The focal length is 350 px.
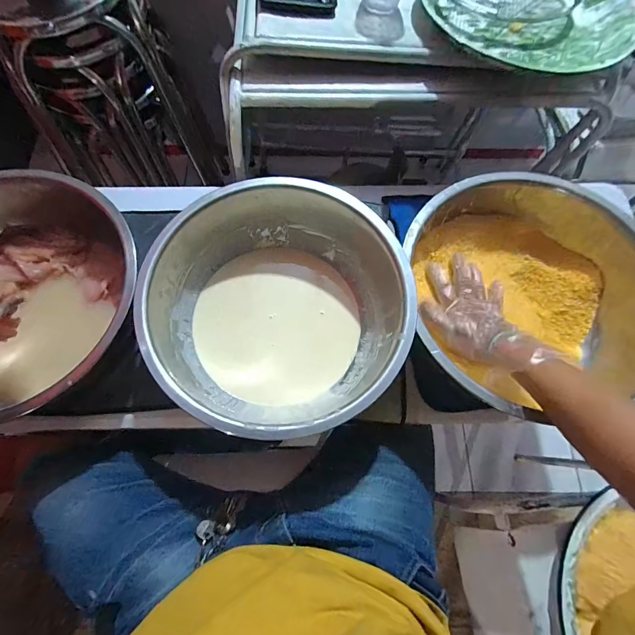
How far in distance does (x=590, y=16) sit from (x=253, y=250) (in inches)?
27.22

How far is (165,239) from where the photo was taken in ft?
1.526

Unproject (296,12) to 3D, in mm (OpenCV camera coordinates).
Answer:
(-37, -492, 564)

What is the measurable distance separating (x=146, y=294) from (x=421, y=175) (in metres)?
1.252

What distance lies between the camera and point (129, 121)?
71.2cm

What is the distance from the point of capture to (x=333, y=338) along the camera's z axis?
566mm

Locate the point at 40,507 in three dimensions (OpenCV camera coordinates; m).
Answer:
(-0.373, 0.255, 0.436)

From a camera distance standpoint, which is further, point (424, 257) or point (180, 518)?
point (424, 257)

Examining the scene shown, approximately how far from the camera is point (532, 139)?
1129mm

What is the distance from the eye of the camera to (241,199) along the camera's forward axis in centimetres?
53.0

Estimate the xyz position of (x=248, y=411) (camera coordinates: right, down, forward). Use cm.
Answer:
(-10.3, 13.6, 50.1)

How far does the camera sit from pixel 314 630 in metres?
0.303

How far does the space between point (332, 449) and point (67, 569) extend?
38.7cm

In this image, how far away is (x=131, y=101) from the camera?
68.0 centimetres

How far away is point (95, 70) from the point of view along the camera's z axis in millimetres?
627

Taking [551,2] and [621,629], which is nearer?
[621,629]

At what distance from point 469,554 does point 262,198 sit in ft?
2.160

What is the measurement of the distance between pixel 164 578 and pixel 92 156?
2.775 feet

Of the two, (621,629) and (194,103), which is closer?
(621,629)

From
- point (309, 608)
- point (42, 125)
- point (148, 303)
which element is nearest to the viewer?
point (309, 608)

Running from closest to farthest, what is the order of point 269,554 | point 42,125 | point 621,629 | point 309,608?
1. point 621,629
2. point 309,608
3. point 269,554
4. point 42,125

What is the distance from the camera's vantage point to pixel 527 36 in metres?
0.590

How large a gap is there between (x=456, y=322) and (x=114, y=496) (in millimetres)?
537
